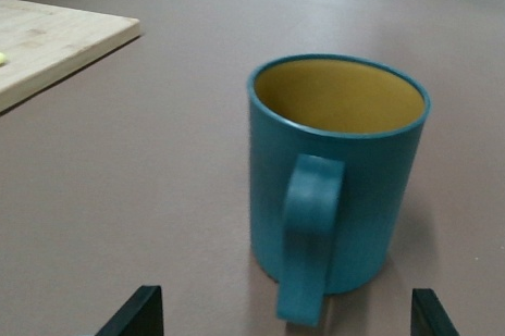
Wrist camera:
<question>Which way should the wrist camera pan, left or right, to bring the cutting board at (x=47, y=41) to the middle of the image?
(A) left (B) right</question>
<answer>A</answer>
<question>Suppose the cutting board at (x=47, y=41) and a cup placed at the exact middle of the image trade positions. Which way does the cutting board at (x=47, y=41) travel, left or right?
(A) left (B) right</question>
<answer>B</answer>
